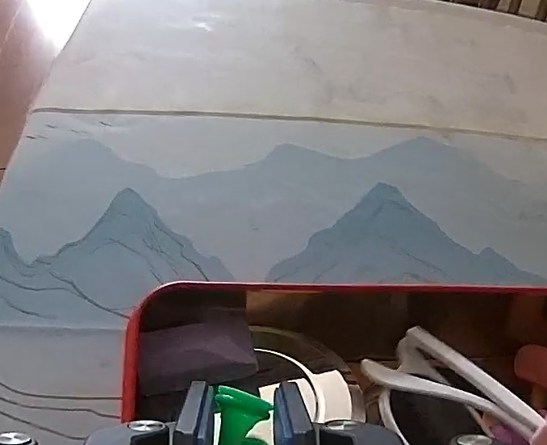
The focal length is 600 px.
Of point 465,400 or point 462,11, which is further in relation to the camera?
point 462,11

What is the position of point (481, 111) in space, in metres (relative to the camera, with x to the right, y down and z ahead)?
(0.143, -0.077, 0.395)

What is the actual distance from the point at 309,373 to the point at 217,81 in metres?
0.23

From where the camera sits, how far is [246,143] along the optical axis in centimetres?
33.0

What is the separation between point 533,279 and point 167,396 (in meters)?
0.21

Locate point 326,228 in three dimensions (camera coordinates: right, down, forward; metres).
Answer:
(0.026, 0.003, 0.297)

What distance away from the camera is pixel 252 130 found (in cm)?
33.9

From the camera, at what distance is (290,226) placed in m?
0.29

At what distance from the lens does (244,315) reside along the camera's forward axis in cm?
19.5

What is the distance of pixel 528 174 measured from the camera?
358 mm

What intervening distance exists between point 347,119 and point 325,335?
0.596 ft

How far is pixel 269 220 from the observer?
0.29 metres

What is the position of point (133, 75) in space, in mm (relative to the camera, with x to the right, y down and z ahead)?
(-85, -91, 357)

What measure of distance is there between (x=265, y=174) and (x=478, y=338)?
141 millimetres

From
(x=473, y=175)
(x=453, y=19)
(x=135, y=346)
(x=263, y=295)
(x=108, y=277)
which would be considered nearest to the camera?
(x=135, y=346)

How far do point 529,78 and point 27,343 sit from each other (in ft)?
1.33

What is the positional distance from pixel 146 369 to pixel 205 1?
0.33 m

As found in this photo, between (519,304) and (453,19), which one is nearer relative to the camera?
(519,304)

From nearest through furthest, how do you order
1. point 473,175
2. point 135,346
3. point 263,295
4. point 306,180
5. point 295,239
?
point 135,346 < point 263,295 < point 295,239 < point 306,180 < point 473,175

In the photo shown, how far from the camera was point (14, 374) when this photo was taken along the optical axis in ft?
0.71

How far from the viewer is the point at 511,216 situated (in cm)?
32.8

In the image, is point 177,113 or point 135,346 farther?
point 177,113

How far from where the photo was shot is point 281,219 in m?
0.30
